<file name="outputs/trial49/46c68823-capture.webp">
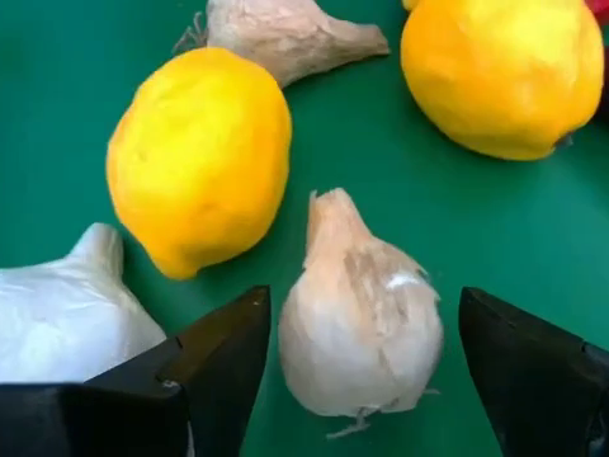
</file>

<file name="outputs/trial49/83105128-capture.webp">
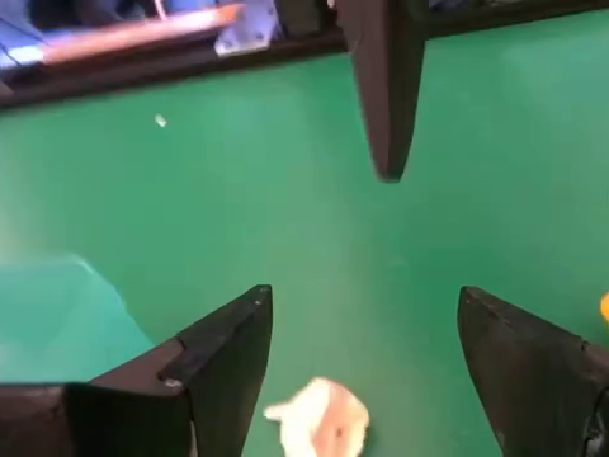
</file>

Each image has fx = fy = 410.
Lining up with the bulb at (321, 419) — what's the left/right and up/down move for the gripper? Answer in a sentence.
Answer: The alignment correction needed for the bulb at (321, 419) in the gripper frame is 0.5 inches to the left and 2.2 inches down.
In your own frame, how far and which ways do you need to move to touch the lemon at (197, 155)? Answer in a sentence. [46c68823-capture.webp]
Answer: The displacement from the fingertips to the lemon at (197, 155) in the end-effector frame is 1.6 inches to the left, 1.6 inches up and 0.0 inches back.
